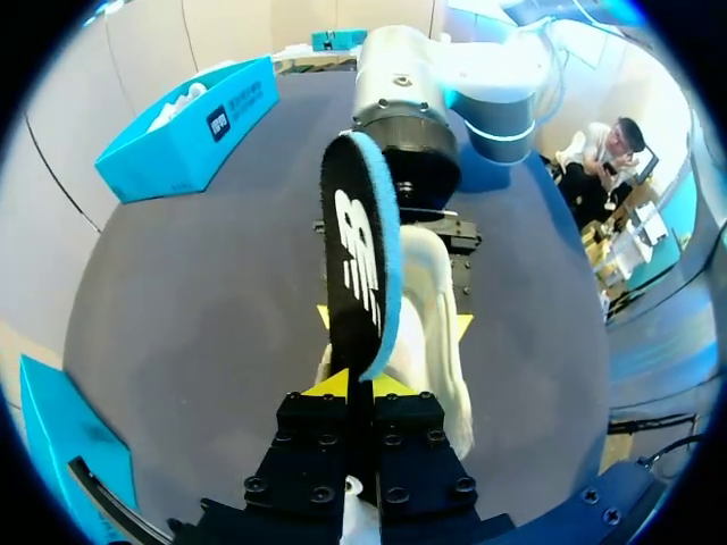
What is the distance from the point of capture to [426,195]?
0.15 meters

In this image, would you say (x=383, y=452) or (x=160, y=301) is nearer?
(x=383, y=452)

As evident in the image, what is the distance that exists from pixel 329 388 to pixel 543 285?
0.29m

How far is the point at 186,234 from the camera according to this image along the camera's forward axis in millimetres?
273

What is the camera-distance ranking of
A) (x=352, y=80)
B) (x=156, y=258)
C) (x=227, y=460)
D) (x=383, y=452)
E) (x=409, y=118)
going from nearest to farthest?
(x=383, y=452), (x=409, y=118), (x=227, y=460), (x=156, y=258), (x=352, y=80)

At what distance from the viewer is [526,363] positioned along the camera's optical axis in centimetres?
20.0

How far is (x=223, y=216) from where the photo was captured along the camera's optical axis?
0.28m

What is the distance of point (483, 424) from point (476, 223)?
23.8 centimetres

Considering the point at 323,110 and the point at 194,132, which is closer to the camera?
the point at 194,132

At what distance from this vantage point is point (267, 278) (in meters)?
0.24

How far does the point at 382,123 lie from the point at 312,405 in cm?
14.4

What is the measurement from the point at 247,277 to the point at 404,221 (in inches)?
6.99

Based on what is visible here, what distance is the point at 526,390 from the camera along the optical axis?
18.8 cm

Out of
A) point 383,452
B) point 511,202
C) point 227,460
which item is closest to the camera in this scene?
point 383,452

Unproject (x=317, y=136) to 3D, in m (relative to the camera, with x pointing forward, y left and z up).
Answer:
(0.369, 0.078, 0.251)

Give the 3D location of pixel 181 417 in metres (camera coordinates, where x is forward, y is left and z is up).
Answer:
(0.169, 0.193, -0.149)

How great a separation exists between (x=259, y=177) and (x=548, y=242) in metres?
0.44

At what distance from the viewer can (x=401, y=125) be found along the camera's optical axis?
11.2cm

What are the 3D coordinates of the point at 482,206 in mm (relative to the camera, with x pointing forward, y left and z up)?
(298, -170, 102)

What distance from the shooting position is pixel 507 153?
24.2 centimetres

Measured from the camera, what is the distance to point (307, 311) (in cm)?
22.9

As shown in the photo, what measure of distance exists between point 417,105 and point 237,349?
0.909 ft

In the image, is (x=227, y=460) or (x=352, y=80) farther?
(x=352, y=80)
